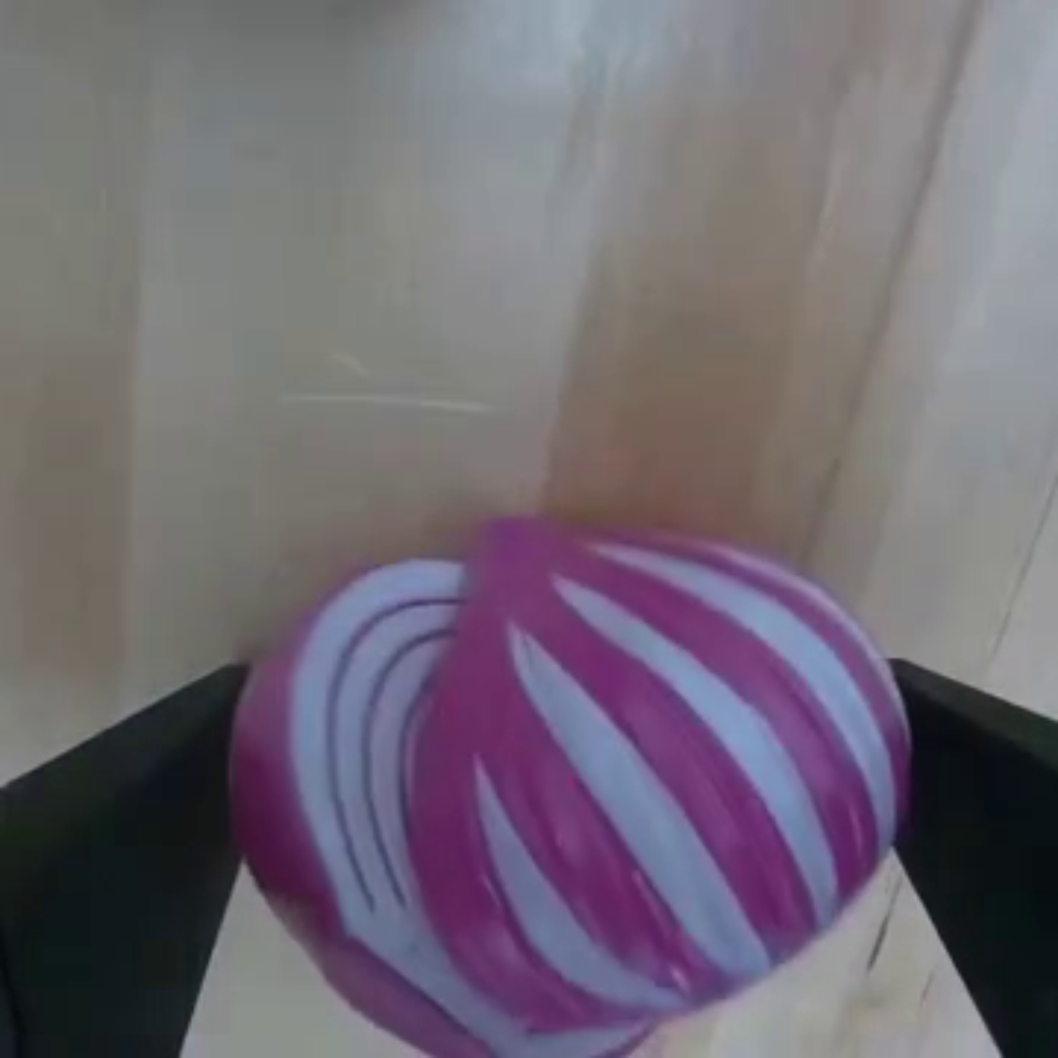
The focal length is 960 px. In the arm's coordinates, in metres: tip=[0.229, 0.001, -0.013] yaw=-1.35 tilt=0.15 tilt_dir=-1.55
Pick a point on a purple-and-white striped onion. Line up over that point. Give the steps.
Purple-and-white striped onion: at (562, 792)
Spot straight below the gripper: (563, 699)
Offset right in the image ~ -0.008 m
Offset up in the image ~ 0.010 m (measured parallel to the ground, though from here the point appears below the landing spot)
Image right, in the arm's axes = (cos(yaw), sin(yaw)) = (cos(-1.35), sin(-1.35)) = (0.219, -0.976)
Image up, in the arm's axes = (-sin(yaw), cos(yaw)) = (0.976, 0.219)
Move = offset right * image right + offset up * image up = -0.008 * (0.219, -0.976) + 0.010 * (0.976, 0.219) = (0.008, 0.010) m
Target = tip + move = (0.229, 0.001) + (0.008, 0.010) = (0.237, 0.011) m
Distance to move = sqrt(0.008**2 + 0.010**2) = 0.013 m
Lined up to begin with (within 0.02 m)? 0.013 < 0.02, so yes
